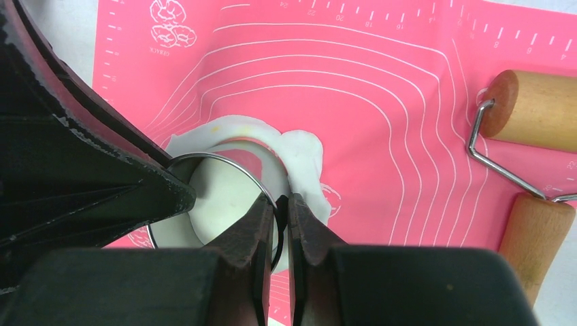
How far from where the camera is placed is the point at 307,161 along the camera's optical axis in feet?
0.607

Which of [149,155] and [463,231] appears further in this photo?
[463,231]

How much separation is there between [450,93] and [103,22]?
0.867 feet

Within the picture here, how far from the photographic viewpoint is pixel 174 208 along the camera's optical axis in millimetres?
139

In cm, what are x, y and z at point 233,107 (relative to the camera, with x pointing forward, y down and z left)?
(22.4, -4.2, 4.0)

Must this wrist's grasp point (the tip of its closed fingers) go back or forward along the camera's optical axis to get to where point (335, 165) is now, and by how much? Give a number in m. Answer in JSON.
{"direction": "forward", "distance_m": 0.070}

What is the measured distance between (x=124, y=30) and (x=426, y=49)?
0.224 m

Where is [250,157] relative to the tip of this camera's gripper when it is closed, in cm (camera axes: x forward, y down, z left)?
(0.7, -2.1, 1.6)

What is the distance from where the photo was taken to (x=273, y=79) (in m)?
0.215

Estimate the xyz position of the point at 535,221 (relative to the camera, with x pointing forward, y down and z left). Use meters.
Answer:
(0.182, 0.037, -0.156)

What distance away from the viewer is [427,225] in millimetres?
216

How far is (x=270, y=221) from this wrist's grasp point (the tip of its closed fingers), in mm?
40

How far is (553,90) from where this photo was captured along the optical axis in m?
0.152

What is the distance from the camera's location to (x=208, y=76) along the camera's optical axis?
0.733 ft

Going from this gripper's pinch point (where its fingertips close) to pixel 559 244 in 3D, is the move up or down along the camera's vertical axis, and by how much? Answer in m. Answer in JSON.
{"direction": "down", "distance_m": 0.032}

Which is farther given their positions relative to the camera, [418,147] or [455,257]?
[418,147]

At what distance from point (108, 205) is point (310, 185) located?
113 millimetres

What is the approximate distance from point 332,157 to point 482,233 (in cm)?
12.0

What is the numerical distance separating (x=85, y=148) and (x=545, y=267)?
25.6 centimetres

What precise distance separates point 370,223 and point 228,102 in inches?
5.57

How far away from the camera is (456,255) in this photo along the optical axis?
3.3 centimetres

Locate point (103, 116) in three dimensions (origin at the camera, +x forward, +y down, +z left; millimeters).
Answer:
(109, -17, 68)

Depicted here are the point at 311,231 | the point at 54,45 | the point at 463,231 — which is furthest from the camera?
the point at 54,45

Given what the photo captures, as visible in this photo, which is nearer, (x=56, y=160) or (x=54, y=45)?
(x=56, y=160)

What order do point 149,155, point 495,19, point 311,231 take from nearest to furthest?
point 311,231 < point 149,155 < point 495,19

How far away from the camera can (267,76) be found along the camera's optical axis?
216 mm

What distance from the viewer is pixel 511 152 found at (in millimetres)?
194
